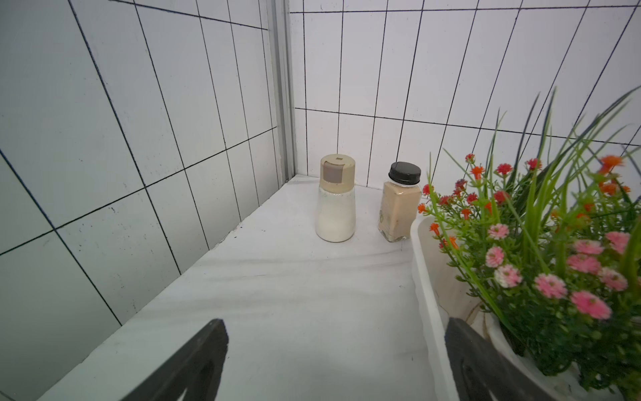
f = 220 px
the point at [427, 370] depth estimate: 197 millimetres.
the point at [192, 21] depth estimate: 288 millimetres.
the point at [325, 49] depth estimate: 426 millimetres.
the point at [274, 246] depth estimate: 319 millimetres.
